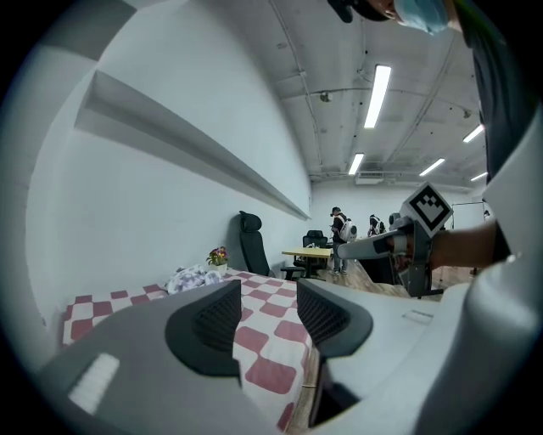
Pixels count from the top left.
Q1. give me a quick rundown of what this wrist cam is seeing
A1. Dark gripper fingers point over a table with a red and white checkered cover, with a crumpled white patterned cloth and a small pot of flowers on it. A black office chair stands by the white wall, and a person in a face mask is close by on the right next to robot hardware with a black and white marker. Farther back in the room there are more people and a yellowish table.

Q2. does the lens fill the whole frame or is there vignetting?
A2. vignetting, black corners

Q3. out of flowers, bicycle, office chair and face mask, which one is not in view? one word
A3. bicycle

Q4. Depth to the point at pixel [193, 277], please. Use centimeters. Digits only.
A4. 41

